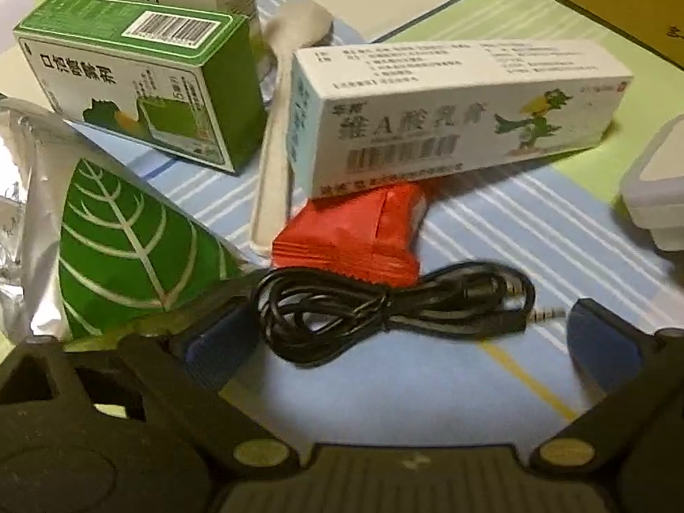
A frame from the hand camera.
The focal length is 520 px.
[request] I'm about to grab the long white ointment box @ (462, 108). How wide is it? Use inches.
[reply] 1.7 in
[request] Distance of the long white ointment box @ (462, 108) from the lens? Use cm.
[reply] 15.6 cm
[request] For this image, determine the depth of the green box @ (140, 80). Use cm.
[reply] 16.9 cm
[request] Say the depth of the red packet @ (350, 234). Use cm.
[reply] 15.7 cm
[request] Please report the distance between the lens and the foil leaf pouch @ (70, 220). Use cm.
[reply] 12.8 cm
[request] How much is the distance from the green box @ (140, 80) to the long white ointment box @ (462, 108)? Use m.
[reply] 0.116 m
